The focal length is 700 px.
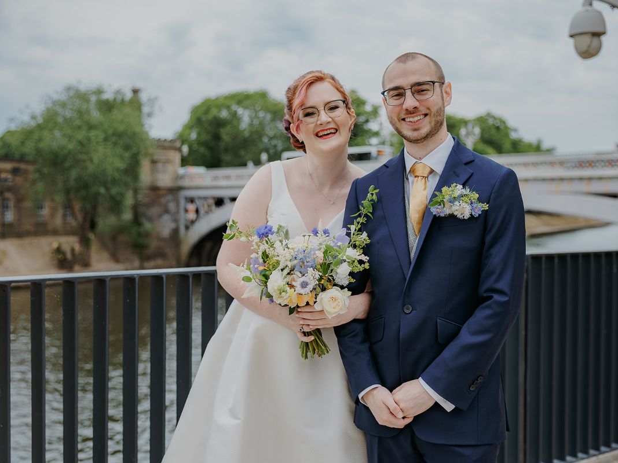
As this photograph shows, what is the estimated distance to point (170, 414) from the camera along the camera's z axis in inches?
404

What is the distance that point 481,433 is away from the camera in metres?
1.94

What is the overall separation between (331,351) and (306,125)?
0.74 meters

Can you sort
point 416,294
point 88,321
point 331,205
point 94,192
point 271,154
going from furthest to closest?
point 271,154 → point 94,192 → point 88,321 → point 331,205 → point 416,294

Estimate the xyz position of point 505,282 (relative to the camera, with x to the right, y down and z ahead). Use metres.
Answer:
(0.53, 0.14, 1.88)

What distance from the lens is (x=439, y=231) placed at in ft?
6.43

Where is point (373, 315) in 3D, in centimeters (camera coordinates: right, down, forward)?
(19, 25, 206)

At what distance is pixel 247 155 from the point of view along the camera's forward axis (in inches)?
1632

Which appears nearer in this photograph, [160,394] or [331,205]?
[331,205]

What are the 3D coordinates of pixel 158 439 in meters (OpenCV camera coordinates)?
(-0.60, 0.84, 2.82)

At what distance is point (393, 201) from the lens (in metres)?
2.04

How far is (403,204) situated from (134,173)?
26.6m

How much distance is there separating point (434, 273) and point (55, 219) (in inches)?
1212

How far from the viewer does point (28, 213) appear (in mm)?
30180

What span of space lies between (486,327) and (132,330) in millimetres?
1449

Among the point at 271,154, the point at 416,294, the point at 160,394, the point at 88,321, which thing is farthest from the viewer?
the point at 271,154

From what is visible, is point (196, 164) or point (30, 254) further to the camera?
point (196, 164)

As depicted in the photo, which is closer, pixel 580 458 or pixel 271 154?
pixel 580 458

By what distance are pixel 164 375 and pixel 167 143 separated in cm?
3192

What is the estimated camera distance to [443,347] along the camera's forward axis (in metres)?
1.96

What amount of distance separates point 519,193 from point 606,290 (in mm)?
2085

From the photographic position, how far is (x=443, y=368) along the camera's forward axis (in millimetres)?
1883

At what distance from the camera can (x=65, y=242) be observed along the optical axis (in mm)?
29858
